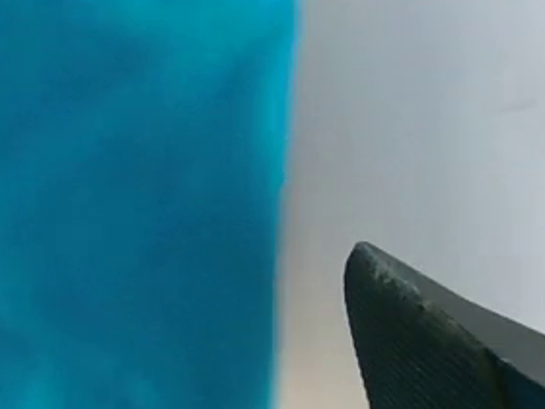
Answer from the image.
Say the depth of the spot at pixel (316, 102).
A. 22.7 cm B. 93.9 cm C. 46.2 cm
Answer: A. 22.7 cm
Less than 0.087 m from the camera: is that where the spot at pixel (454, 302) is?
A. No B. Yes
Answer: A. No
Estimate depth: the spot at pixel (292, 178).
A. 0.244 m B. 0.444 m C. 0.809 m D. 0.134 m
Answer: A. 0.244 m
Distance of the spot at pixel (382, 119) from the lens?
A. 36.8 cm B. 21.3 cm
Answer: B. 21.3 cm
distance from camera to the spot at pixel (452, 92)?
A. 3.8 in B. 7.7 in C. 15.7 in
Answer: B. 7.7 in
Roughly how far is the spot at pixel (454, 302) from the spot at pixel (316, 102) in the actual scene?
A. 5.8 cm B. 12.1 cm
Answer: B. 12.1 cm
